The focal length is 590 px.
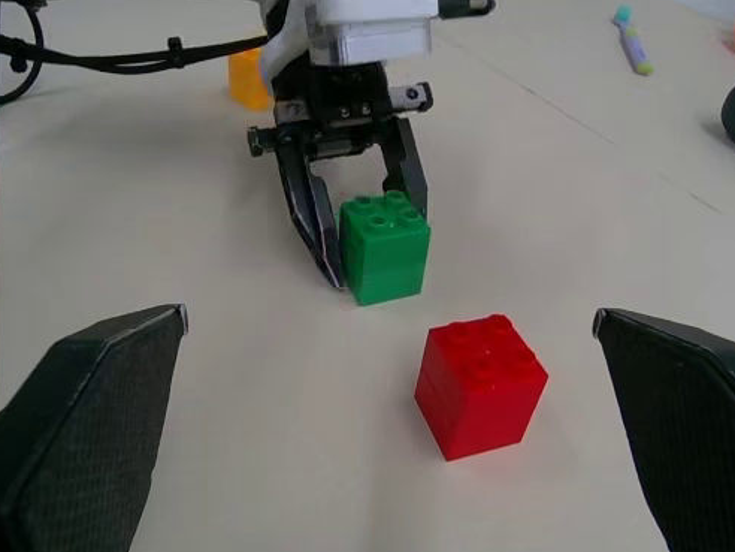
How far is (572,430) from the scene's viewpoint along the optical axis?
0.368 feet

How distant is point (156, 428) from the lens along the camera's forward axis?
0.075 metres

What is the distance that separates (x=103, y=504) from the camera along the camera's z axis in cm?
6.2

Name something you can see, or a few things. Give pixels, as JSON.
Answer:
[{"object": "yellow-orange cube", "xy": [248, 80]}]

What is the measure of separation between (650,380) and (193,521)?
0.067 meters

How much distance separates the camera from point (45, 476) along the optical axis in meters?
0.051

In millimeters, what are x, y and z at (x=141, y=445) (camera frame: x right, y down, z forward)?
(-28, 21, 72)

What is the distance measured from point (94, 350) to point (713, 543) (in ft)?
0.234

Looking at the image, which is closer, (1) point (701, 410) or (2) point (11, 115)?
(1) point (701, 410)

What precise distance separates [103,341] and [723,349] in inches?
2.83

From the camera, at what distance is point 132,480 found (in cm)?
6.9

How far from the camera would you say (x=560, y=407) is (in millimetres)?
117

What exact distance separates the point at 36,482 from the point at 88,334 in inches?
1.06

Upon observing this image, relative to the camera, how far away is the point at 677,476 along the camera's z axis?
2.80 inches

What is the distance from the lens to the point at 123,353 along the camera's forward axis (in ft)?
0.222

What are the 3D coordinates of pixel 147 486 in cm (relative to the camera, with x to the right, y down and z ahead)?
(-2.7, 2.6, 7.1)
